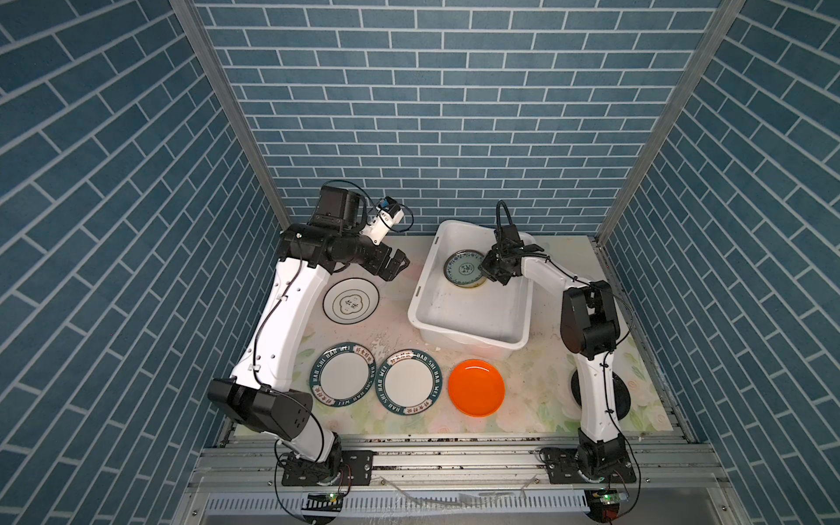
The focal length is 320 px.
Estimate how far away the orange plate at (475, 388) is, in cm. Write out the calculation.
Physical size ≈ 15.3 cm
Edges: (475, 358), (475, 417)
Size in pixels = 417 - 358 = 59 px
Depth = focal length · physical size / size in pixels = 320 · 15.3 / 59 = 83.0 cm
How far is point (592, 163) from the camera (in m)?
1.029
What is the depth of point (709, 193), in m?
0.782
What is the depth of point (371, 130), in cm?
94.3
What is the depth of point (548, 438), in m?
0.819
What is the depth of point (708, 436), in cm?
79.3
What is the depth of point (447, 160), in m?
1.020
